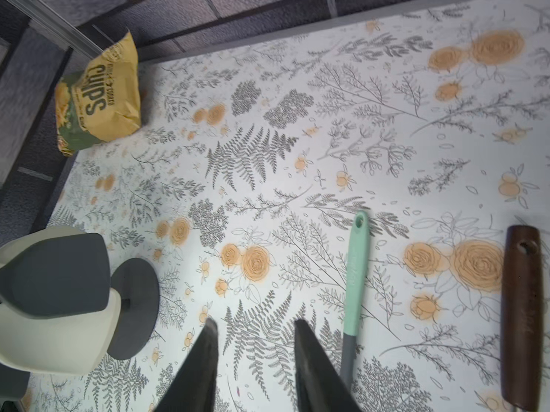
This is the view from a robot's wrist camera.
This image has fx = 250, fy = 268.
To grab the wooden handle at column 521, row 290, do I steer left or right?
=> right
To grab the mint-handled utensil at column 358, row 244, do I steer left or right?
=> right
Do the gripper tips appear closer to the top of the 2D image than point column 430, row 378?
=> yes
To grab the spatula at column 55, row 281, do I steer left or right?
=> left
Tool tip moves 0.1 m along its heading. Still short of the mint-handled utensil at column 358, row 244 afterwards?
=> yes
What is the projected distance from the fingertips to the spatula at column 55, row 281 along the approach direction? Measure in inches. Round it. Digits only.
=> 5
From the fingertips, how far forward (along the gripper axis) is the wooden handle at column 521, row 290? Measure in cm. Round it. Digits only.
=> 7
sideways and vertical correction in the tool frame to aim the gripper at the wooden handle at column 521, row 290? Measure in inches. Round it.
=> right: 8 and down: 2
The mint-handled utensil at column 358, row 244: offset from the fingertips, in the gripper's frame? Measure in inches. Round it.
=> right: 4, down: 3 and forward: 6
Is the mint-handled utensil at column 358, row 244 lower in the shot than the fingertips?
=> no
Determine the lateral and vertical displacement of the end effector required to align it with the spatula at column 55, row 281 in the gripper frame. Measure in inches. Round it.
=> left: 8 and down: 4
